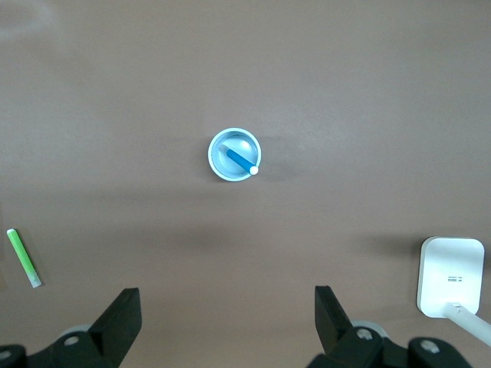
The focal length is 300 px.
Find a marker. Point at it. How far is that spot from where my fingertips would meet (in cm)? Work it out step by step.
Where the fingertips would meet: at (227, 293), depth ≈ 16.4 cm
Marker: at (12, 234), depth ≈ 60.6 cm
Ahead = object depth - fingertip depth = 60.6 - 16.4 = 44.2 cm
Right of the fingertips ≈ -47.3 cm
Down from the fingertips ≈ 4.1 cm
Distance = √(ahead² + right² + down²) = √(44.2² + (-47.3)² + 4.1²) = 64.9 cm
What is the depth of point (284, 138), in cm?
59.4
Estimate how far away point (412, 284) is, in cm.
61.7
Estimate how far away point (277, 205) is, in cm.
60.6
